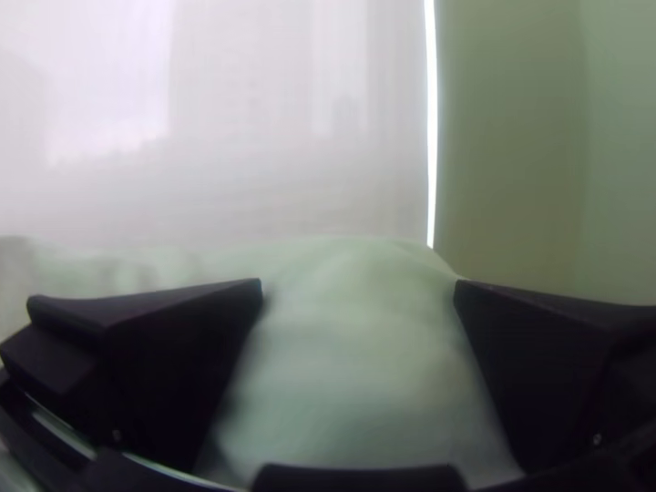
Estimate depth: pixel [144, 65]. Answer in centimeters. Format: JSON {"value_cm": 32.2}
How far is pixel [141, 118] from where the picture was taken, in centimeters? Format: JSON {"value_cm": 35.1}
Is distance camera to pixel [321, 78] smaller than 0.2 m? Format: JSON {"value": false}
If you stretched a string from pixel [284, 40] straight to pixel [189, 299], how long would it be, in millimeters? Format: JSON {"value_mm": 446}
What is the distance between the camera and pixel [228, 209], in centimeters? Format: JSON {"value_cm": 45.0}
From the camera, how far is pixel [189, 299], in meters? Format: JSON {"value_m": 0.069}
